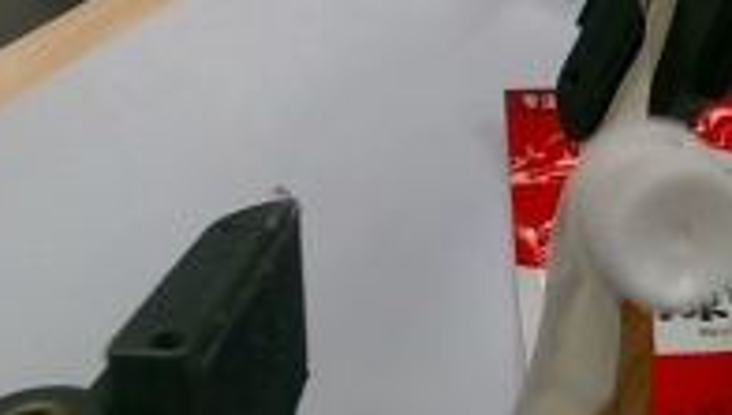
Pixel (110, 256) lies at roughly 37 cm from the camera.
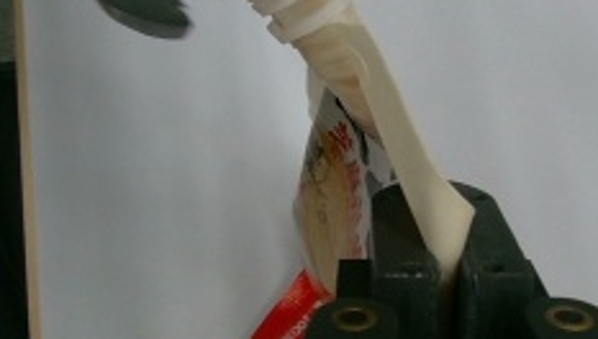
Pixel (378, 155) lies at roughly 10 cm from the camera.
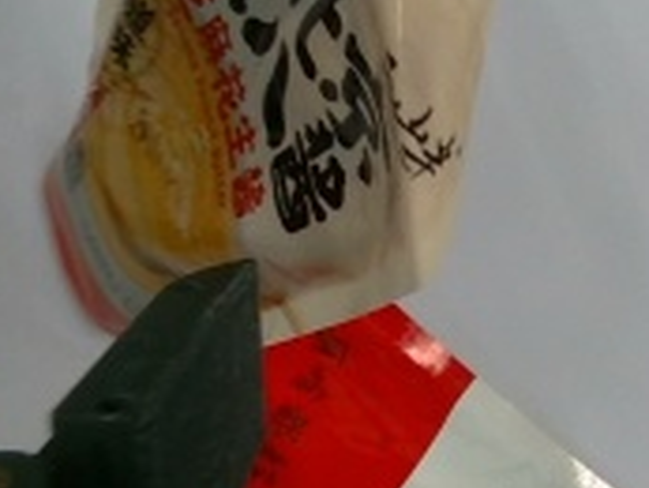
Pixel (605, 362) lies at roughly 23 cm from the camera.
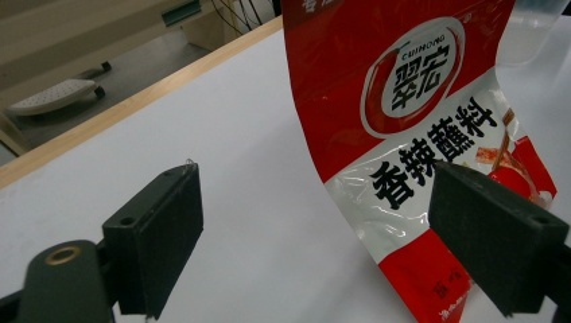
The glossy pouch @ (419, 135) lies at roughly 19 cm from the camera.
